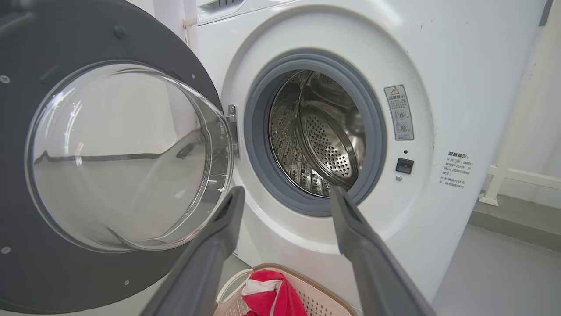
Estimate the real-world distance between the red clothes near (271, 294) and the basket near (316, 295). I need it in metres.
Answer: Best guess: 0.102 m.
Estimate the real-world distance between the surface at (270, 145) and the white rail near (495, 175). I need it in metres.
Answer: Best guess: 0.949 m.
Estimate the real-world distance between the surface at (381, 65) and the surface at (391, 137). I need it in metres.
Answer: Best guess: 0.107 m.
Estimate the real-world distance between the surface at (363, 203) and the surface at (500, 87). I need it in metres.
Answer: Best guess: 0.247 m.
